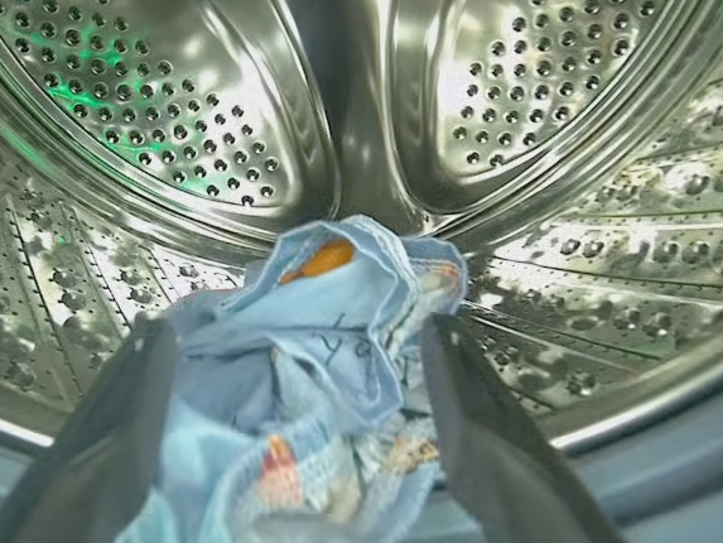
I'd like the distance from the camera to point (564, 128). 15.7 in
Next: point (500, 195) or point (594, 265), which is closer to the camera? Point (594, 265)
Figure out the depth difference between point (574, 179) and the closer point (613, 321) 3.1 in
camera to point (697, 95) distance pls 13.8 in
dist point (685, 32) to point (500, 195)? 5.6 in
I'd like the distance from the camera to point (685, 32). 13.8 in
